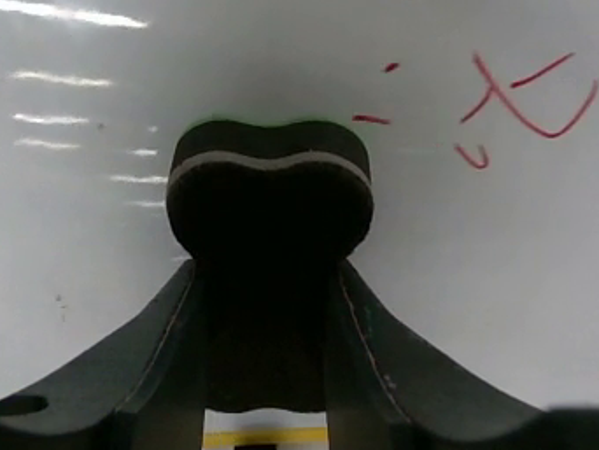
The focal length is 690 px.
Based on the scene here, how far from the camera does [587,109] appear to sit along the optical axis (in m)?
0.134

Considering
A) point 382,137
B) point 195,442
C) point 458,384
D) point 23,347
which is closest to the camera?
point 458,384

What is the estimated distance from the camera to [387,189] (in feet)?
0.467

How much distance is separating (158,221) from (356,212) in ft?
0.145

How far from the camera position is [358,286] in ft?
0.413

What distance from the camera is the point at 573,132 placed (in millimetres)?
137

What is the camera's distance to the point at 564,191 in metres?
0.145

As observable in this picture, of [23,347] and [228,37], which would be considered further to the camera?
[23,347]

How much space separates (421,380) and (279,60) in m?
0.066

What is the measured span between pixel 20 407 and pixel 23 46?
0.074m

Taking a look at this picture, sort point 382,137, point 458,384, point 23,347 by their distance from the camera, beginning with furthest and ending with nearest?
point 23,347 → point 382,137 → point 458,384

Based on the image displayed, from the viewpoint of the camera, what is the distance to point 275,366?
0.480 ft

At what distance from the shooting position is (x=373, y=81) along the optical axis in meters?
0.128

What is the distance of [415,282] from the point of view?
0.157 meters

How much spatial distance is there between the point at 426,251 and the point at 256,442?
8.4 centimetres

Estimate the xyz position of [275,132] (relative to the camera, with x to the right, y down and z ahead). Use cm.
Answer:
(-0.5, -1.8, 13.1)

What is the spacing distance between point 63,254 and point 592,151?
11.3 cm

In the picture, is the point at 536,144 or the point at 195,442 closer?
the point at 195,442

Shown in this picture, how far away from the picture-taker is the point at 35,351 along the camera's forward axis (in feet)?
0.536

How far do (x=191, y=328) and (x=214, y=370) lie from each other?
4.3 cm

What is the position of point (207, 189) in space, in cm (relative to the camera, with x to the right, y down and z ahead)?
(-1.7, -0.6, 12.3)

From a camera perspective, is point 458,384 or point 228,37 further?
point 228,37

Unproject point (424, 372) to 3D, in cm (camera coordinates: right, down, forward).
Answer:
(1.6, 1.9, 8.9)
